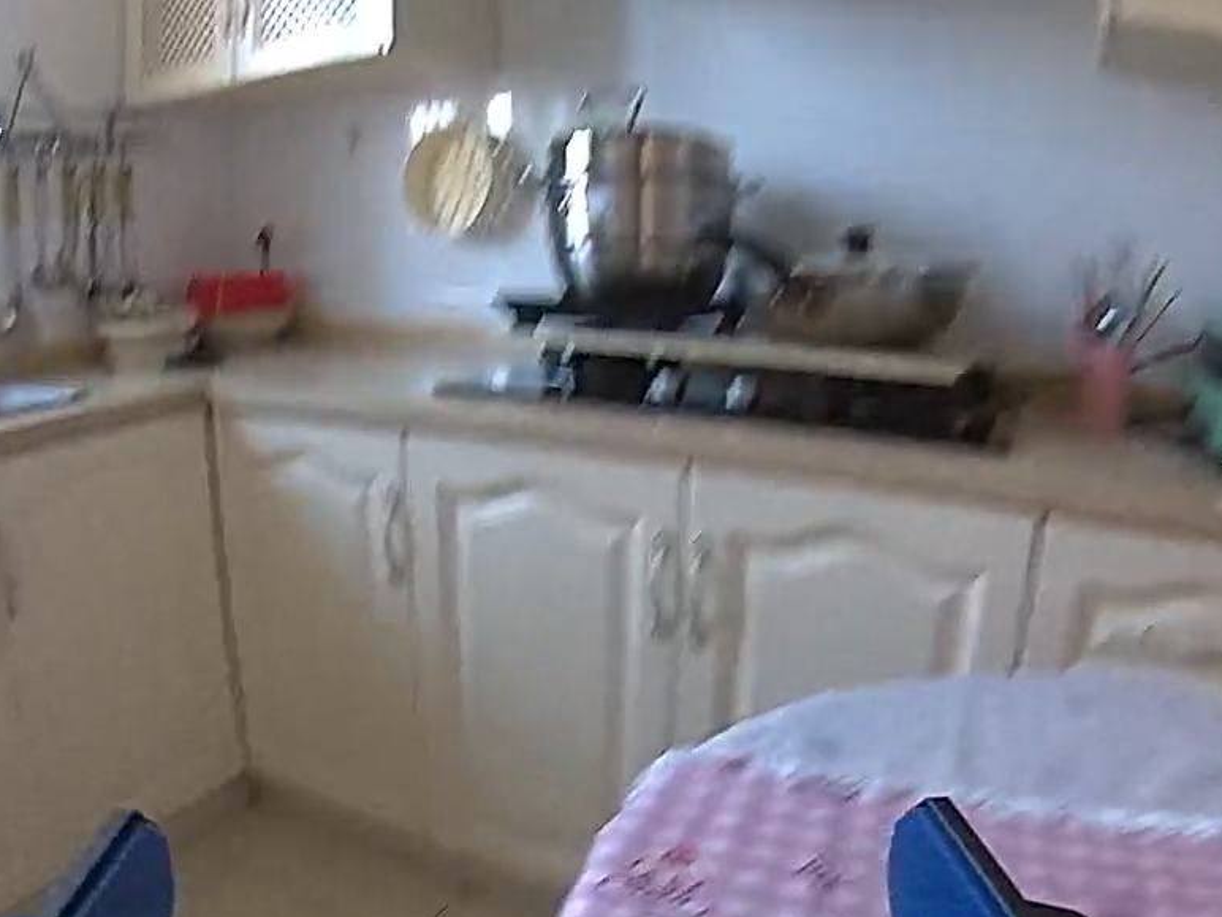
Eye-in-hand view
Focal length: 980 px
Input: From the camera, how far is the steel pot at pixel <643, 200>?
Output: 129.8 centimetres
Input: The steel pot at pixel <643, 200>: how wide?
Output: 27.3 centimetres
